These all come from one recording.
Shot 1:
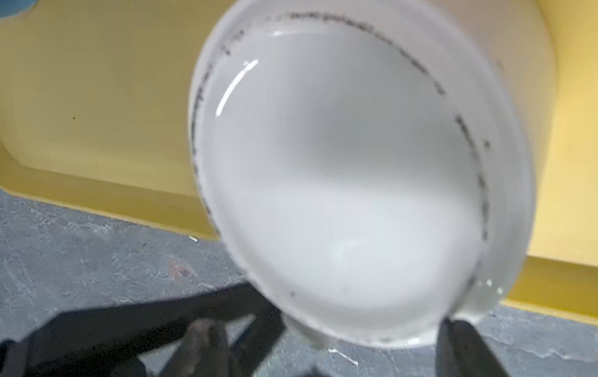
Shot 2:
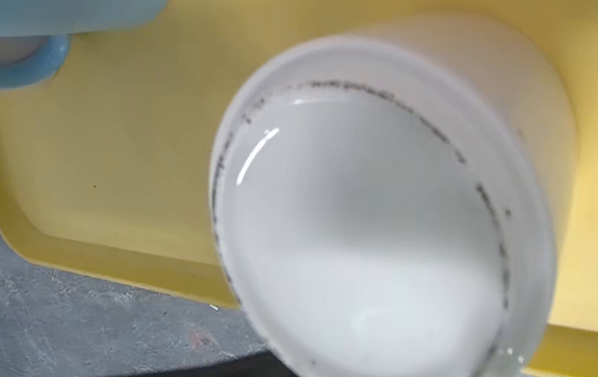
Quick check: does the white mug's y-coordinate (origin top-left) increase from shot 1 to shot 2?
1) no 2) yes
2
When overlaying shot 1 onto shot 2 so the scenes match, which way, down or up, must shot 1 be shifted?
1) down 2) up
1
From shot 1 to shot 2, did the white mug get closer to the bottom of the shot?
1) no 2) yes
2
